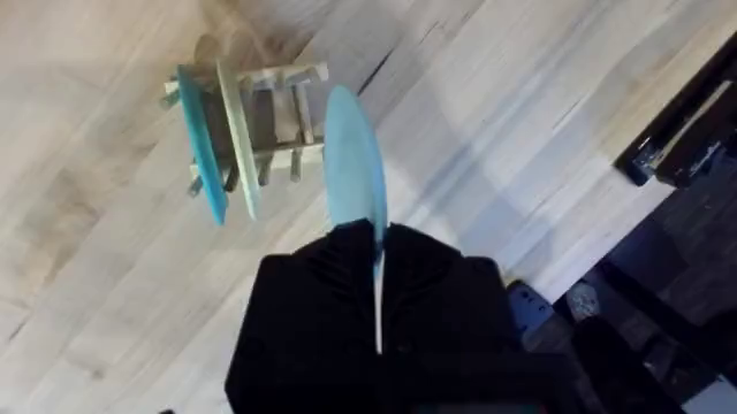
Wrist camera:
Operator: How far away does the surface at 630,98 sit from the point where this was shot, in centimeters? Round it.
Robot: 42
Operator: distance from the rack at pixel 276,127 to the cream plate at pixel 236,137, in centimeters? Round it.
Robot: 12
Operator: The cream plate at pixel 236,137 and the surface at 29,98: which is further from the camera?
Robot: surface at 29,98
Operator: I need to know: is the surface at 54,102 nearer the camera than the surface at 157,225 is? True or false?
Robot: true
